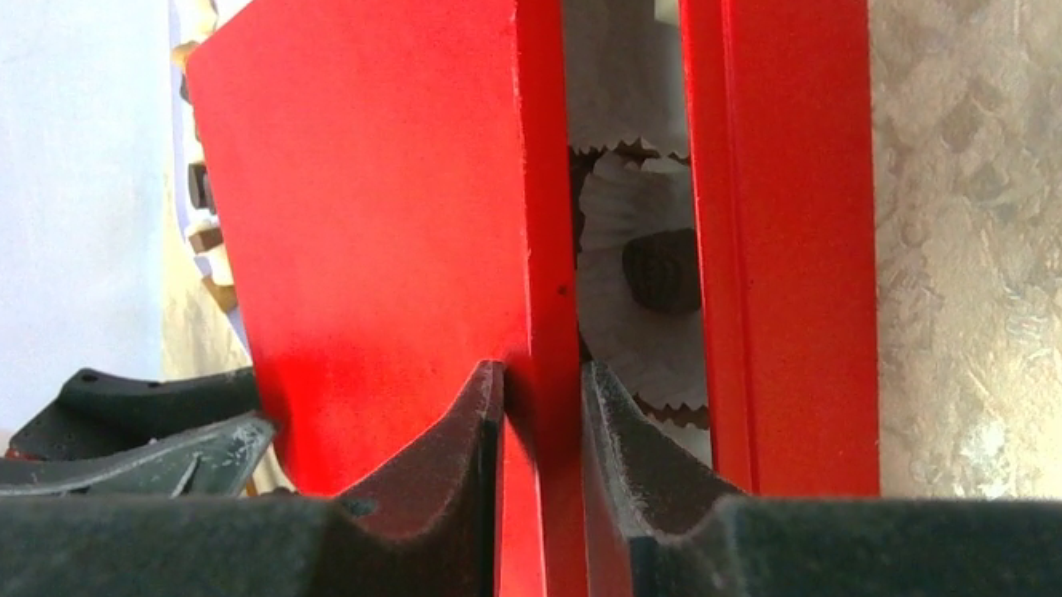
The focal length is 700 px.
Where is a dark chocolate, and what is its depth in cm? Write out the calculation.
Position in the image: (664, 272)
Endpoints: (657, 233), (664, 314)
Size in the image = √((664 - 657)² + (314 - 233)²) = 81 px
Real size ≈ 2.3 cm
Distance = focal length × real size / size in the image = 700 × 2.3 / 81 = 19.9 cm
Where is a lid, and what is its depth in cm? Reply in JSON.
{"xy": [376, 196], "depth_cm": 18.1}
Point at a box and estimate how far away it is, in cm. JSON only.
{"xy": [790, 196], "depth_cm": 13.8}
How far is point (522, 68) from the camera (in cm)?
12.5
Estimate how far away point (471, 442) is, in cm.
9.7
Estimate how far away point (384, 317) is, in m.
0.192
